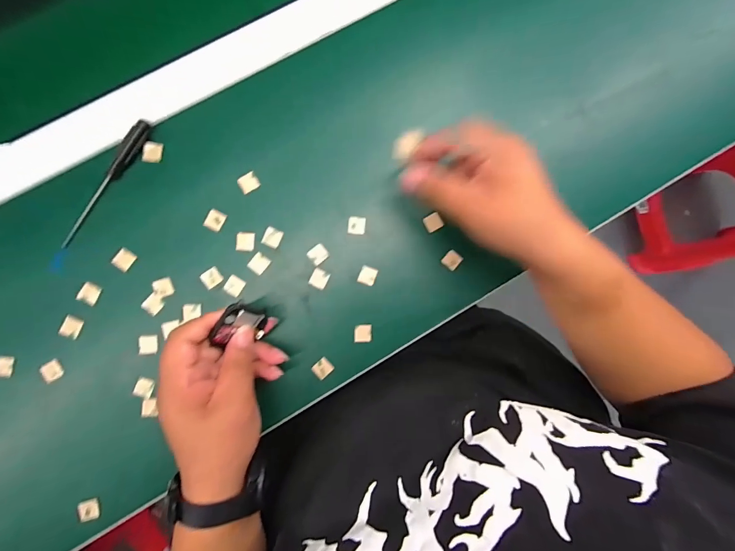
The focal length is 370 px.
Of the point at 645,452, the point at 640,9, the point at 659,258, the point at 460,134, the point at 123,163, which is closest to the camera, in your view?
the point at 645,452

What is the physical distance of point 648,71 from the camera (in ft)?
1.50

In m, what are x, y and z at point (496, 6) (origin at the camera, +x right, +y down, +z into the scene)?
(0.159, -0.331, 0.449)

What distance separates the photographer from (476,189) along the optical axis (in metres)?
0.28

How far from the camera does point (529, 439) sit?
0.25m

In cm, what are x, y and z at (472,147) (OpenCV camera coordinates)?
(8.0, -9.8, 27.9)

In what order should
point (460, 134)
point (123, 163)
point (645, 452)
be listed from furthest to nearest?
point (123, 163) → point (460, 134) → point (645, 452)

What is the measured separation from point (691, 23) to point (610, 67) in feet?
0.27

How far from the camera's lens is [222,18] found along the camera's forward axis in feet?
1.50

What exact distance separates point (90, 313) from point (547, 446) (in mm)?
389

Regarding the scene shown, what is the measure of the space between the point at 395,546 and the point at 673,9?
0.62 metres

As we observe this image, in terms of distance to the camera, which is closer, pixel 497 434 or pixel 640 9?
pixel 497 434

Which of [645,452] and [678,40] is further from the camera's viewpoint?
[678,40]

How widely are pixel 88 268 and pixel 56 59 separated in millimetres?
219

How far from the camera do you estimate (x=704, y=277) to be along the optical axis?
1.23 m

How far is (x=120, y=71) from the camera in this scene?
1.350 feet

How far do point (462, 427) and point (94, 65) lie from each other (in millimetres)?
516

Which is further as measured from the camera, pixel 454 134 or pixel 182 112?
pixel 182 112

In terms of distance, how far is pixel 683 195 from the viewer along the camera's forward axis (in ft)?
3.87

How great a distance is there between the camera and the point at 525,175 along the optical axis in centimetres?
27.2

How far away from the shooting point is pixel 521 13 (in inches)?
17.98

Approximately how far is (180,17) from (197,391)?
0.43 m

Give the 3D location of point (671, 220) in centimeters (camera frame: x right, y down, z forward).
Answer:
(102.7, -18.7, 123.4)
